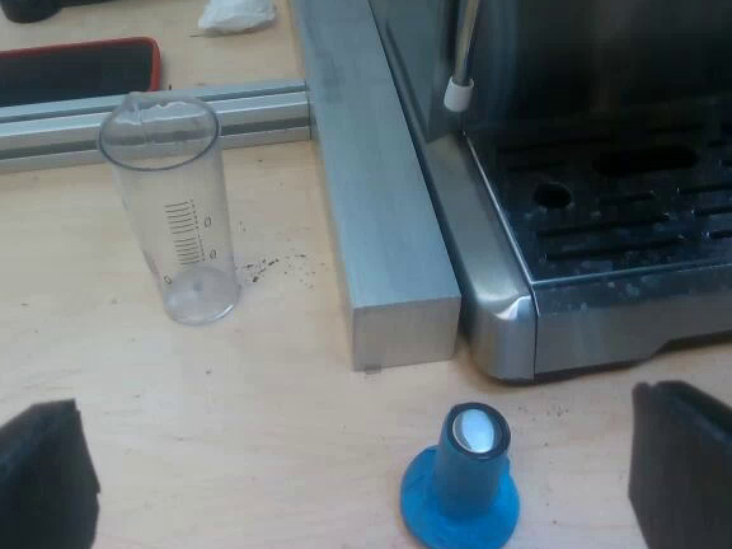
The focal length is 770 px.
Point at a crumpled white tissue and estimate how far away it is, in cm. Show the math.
Pixel: (237, 4)
Edges: (204, 8), (272, 0)
Apparent size = √((272 − 204)² + (8 − 0)²) = 68 px
Physical size ≈ 5.2 cm
Depth = focal length × physical size ÷ apparent size = 770 × 5.2 ÷ 68 = 58.9 cm
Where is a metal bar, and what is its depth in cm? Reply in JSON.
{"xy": [370, 163], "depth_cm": 41.4}
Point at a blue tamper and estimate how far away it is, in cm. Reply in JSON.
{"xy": [461, 481], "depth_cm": 29.4}
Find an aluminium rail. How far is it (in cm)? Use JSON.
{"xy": [33, 134], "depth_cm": 47.3}
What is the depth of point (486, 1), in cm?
36.5
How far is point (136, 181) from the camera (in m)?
0.326
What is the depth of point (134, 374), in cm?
38.8
